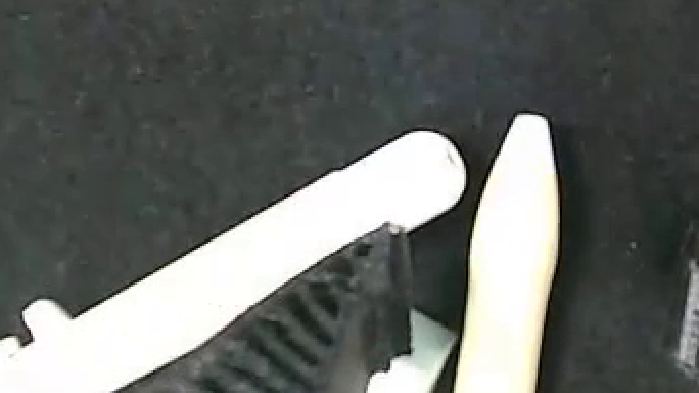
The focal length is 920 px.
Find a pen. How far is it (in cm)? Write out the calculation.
Position in the image: (503, 367)
Edge pixels: (456, 369), (537, 380)
Size in pixels = sqrt((537 - 456)^2 + (380 - 369)^2) = 82 px
Physical size ≈ 1.2 cm
Depth = focal length * physical size / size in pixels = 920 * 1.2 / 82 = 13.5 cm
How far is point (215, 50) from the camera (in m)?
0.14
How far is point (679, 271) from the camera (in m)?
0.13
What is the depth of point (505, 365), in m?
0.13
